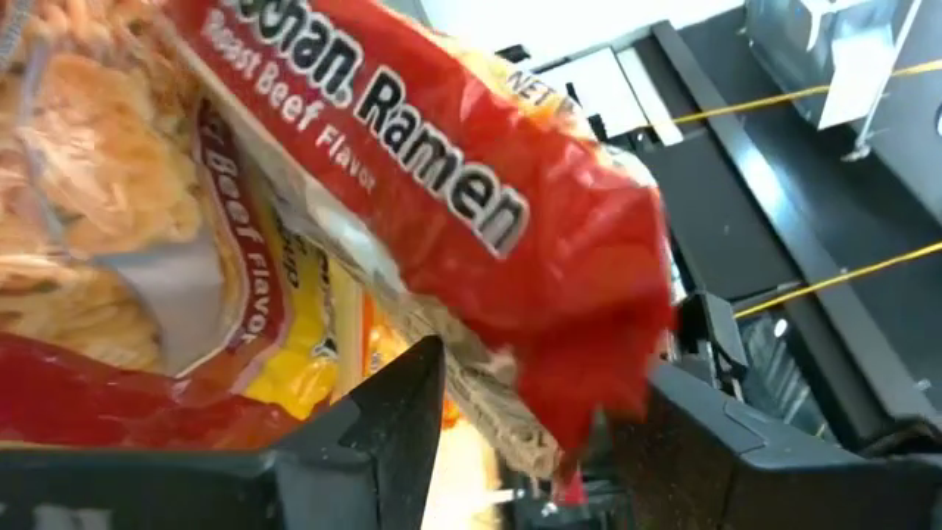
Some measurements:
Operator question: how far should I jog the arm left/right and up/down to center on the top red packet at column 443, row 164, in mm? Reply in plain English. In the plane at right angles to the fingers, the tool must move to align with the top red packet at column 443, row 164 by 15 millimetres to the left and 45 millimetres up.
